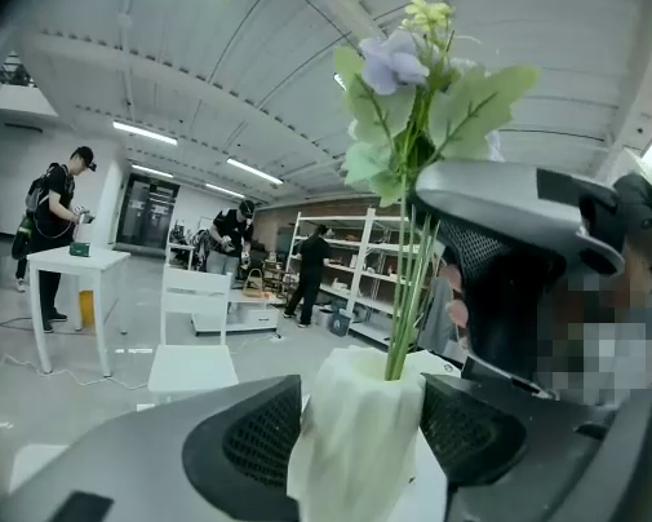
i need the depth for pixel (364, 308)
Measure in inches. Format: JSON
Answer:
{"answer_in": 132}
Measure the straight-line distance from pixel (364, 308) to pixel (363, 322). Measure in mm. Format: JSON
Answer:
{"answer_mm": 277}
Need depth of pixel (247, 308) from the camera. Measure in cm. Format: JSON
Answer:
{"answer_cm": 226}
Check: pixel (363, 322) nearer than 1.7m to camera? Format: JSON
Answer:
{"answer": false}
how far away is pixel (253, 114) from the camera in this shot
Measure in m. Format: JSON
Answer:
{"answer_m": 2.44}
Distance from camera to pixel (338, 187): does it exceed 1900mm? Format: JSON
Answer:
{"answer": true}
